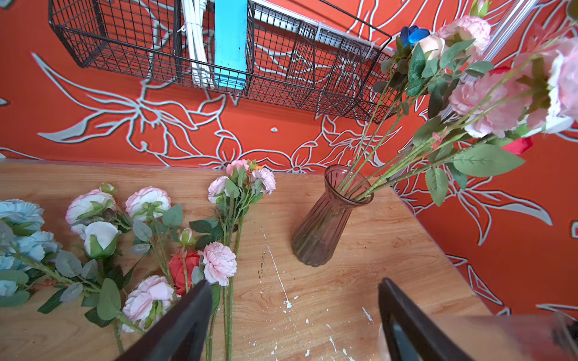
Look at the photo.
Is the spot at (532, 222) more remote from the camera than the loose flowers at pixel (219, 262)?
[a] Yes
[b] No
Answer: a
What's the distance from my viewpoint to the spot at (289, 229)?
[a] 5.2 in
[b] 8.3 in
[c] 13.1 in
[d] 20.7 in
Answer: d
The spot at (424, 135) and the spot at (352, 242): which is further from the camera?
[a] the spot at (424, 135)
[b] the spot at (352, 242)
Answer: b
